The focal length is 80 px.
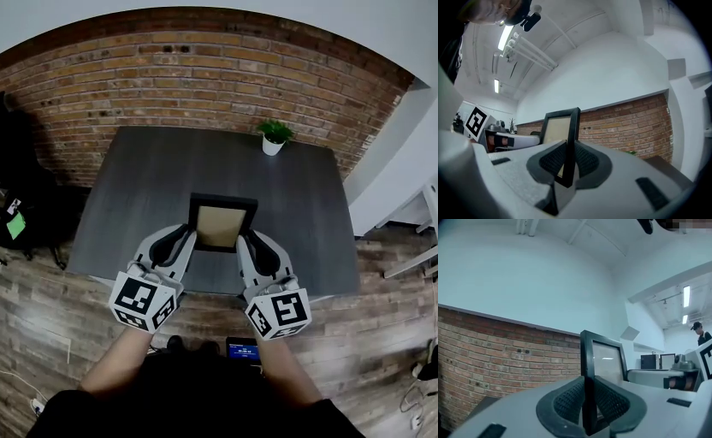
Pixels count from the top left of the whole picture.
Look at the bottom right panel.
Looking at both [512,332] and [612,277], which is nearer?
[512,332]

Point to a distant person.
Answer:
(701,334)

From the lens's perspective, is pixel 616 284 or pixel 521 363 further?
pixel 616 284

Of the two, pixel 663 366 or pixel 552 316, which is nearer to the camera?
pixel 552 316

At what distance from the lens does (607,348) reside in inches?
5.17

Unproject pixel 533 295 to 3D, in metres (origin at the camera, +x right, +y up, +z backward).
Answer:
(-0.381, 0.305, -0.739)

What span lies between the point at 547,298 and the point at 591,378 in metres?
0.831

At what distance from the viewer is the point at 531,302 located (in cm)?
71.6

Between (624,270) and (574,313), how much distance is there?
142.8 centimetres

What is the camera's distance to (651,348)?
1.854 meters

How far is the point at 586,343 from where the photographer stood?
123 mm

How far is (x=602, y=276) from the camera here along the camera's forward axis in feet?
4.543

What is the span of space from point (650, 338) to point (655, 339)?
0.740m

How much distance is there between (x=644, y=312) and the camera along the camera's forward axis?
2.183 m

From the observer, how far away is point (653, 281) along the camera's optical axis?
79.4cm

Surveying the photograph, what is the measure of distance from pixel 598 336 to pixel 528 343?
78.3 cm

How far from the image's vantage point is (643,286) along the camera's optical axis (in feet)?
3.123

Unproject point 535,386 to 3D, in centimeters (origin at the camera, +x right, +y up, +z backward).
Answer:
(-38.2, -51.4, -65.0)
